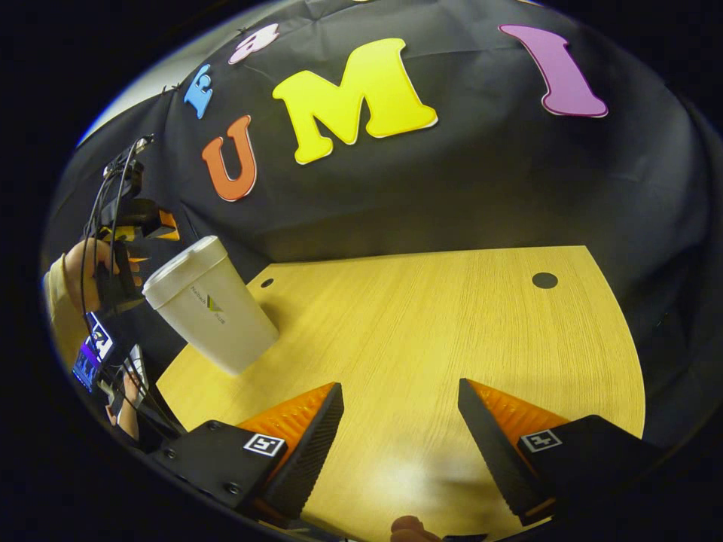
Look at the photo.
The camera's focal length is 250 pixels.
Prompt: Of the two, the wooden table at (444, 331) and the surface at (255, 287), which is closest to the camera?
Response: the wooden table at (444, 331)

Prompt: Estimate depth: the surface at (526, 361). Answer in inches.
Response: 10.3 in

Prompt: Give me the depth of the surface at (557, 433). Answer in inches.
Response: 1.9 in

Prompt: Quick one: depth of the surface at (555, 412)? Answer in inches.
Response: 6.9 in

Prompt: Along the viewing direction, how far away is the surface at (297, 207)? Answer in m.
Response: 0.642 m

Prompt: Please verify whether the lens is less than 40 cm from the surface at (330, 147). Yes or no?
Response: no

